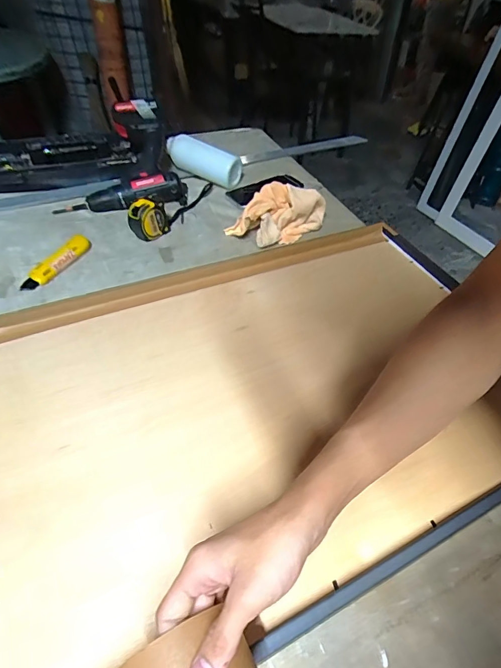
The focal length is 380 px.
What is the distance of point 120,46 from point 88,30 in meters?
0.13

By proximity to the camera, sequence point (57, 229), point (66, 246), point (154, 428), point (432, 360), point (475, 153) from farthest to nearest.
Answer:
1. point (475, 153)
2. point (57, 229)
3. point (66, 246)
4. point (154, 428)
5. point (432, 360)

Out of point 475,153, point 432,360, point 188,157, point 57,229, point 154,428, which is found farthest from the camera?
point 475,153

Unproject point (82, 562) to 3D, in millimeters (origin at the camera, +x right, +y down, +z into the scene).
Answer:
(-153, 217, 364)

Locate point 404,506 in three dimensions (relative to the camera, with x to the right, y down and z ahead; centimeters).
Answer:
(16.3, 18.5, 36.9)

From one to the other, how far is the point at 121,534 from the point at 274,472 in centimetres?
16.1

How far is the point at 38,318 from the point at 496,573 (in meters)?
0.65

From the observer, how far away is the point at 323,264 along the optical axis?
69.4 centimetres

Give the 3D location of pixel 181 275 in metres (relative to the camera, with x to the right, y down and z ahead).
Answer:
(-0.102, -0.085, 0.644)

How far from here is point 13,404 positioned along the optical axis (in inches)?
19.33

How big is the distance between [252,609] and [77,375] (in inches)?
15.51

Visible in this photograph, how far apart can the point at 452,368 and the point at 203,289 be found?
0.43m

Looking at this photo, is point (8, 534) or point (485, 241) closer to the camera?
point (8, 534)

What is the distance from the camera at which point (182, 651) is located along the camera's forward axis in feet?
0.73

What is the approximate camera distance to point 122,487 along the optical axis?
1.352ft

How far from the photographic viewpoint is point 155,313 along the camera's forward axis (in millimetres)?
603

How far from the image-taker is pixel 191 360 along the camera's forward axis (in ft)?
1.75

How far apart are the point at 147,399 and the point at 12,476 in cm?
15.2

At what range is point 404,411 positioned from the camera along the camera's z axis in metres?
0.27

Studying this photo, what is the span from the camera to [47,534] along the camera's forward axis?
38.2cm

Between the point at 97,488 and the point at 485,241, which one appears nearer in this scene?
the point at 97,488

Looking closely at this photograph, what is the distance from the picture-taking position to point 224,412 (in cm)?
47.6

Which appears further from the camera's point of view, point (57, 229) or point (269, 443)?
point (57, 229)
